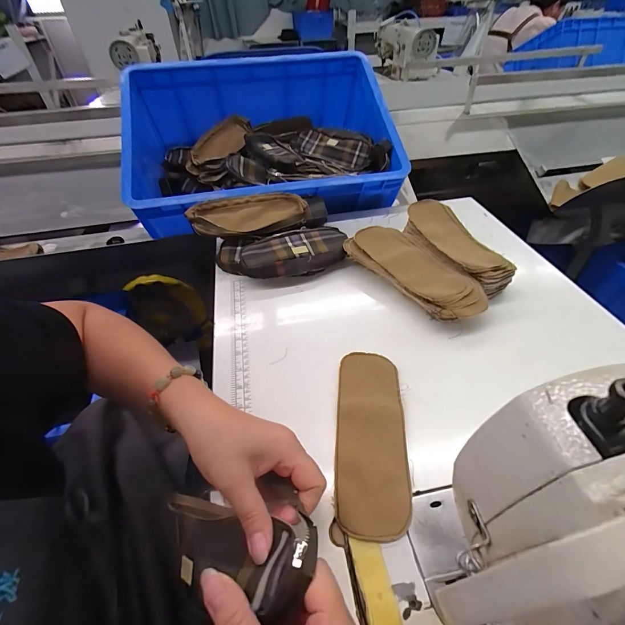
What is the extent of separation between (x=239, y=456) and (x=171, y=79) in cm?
76.6

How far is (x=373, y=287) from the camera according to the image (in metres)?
0.500

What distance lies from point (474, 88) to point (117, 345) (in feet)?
3.601

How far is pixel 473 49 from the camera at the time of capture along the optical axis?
1564 mm

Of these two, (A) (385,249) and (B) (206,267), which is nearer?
(A) (385,249)

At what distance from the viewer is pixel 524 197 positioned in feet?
6.308

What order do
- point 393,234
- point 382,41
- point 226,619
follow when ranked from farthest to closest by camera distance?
point 382,41
point 393,234
point 226,619

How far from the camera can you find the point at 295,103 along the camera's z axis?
0.786 m

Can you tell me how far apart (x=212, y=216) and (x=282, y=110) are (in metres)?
0.421

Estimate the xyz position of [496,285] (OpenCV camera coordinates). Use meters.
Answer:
(0.256, -0.037, 0.453)

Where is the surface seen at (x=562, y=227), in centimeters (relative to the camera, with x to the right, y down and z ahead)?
(87.0, -29.7, 113.9)

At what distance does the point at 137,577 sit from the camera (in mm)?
362

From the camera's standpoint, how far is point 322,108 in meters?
0.811

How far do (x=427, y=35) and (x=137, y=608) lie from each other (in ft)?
6.590

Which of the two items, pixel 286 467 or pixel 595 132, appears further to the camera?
pixel 595 132

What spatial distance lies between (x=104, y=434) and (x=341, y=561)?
36.4 cm

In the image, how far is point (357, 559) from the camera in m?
0.265

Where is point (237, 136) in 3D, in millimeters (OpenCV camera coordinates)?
(-171, -403, 748)

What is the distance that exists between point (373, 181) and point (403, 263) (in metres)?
0.211

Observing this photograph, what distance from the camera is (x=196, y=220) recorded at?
51.3 centimetres

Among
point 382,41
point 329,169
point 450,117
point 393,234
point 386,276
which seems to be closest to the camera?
point 386,276

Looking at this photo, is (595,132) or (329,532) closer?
(329,532)

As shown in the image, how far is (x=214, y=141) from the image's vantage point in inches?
28.63
